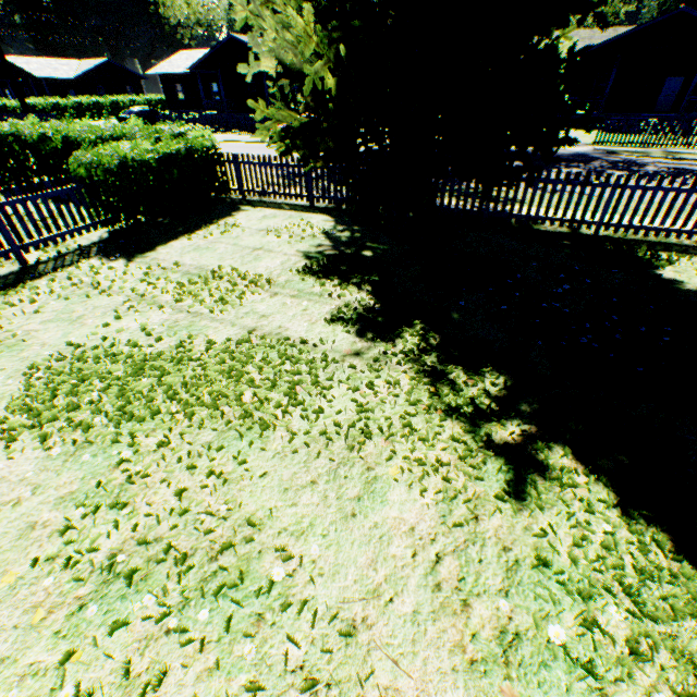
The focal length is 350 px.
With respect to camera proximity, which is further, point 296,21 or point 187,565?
point 296,21

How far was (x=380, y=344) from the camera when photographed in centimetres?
482

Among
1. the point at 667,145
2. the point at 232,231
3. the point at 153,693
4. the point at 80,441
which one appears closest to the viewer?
the point at 153,693

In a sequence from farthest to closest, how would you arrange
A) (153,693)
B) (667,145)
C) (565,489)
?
(667,145)
(565,489)
(153,693)

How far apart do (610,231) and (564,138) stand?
3.80 meters

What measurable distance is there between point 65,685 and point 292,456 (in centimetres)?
198

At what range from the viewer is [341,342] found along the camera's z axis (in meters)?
4.88

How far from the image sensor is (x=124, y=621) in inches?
89.1

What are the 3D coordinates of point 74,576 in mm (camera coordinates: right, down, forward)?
(-1985, 1653, 2525)

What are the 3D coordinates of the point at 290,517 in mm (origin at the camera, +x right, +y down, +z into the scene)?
(-484, 1406, 2893)

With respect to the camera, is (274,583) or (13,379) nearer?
(274,583)

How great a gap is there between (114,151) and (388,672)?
10533 mm

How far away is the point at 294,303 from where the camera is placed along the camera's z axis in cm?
579

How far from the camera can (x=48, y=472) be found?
328 centimetres

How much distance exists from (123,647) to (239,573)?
30.4 inches

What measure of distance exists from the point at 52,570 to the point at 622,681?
3872mm

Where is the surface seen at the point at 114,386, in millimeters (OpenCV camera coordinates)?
(-2755, 443, 4109)

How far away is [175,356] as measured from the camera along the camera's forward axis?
4.63 metres

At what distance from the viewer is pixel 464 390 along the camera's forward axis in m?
4.07

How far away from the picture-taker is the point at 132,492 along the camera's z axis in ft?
10.2

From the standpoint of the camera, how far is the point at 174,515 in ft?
9.59

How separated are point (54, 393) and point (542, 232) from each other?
32.0 feet

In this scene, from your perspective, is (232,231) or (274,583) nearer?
(274,583)
